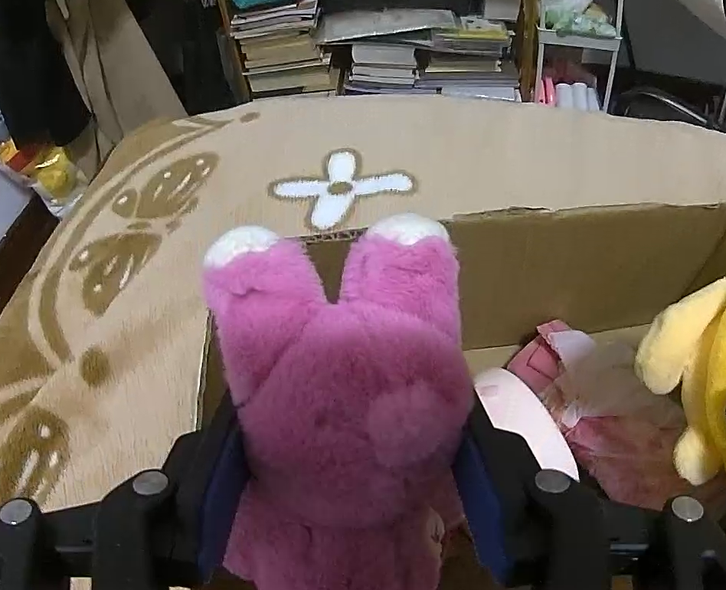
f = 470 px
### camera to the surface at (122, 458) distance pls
24.2 centimeters.

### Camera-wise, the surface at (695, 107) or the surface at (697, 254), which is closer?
The surface at (697, 254).

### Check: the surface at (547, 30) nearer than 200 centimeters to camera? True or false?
True.

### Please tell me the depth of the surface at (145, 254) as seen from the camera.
35.3 centimeters.

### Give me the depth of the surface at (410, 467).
9.3 centimeters.

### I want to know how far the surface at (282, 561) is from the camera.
9.4 centimeters.

